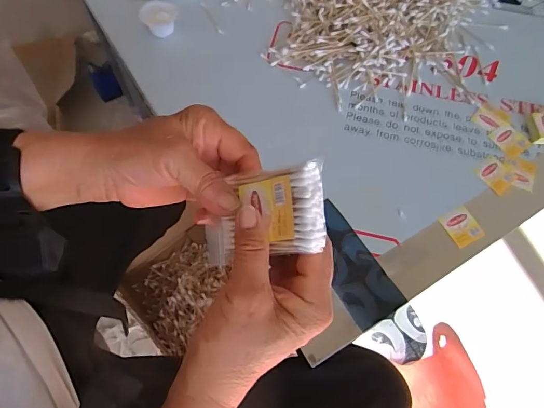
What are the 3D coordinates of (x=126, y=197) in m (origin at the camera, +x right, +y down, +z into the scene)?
(-0.107, -0.005, 0.292)

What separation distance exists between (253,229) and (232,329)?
60mm

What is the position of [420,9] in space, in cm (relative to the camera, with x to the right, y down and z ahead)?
(22.1, -29.0, 59.4)

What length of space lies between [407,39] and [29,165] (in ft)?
1.70

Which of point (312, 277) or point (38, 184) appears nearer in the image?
point (312, 277)

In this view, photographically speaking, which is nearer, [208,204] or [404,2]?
[208,204]

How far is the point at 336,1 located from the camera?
1.925 feet

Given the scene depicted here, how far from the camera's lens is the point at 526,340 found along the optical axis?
85.9 cm

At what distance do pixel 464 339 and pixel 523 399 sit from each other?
0.490 feet

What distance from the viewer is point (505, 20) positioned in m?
0.61

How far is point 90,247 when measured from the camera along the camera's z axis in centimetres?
50.6

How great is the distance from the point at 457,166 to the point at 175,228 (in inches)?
24.20

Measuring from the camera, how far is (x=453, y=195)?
0.48 metres

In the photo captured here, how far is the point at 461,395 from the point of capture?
821mm

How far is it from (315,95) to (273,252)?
0.34m

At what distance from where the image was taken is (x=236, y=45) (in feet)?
1.93

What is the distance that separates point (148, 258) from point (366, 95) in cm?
58.2

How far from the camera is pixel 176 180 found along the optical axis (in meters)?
0.27

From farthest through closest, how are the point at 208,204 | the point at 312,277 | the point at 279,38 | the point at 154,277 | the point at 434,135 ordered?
the point at 154,277 → the point at 279,38 → the point at 434,135 → the point at 208,204 → the point at 312,277

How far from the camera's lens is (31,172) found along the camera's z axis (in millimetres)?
261

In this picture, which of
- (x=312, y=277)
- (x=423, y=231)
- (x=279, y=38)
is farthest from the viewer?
(x=279, y=38)

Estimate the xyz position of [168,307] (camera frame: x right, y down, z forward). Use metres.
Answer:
(-0.205, 0.205, 0.792)
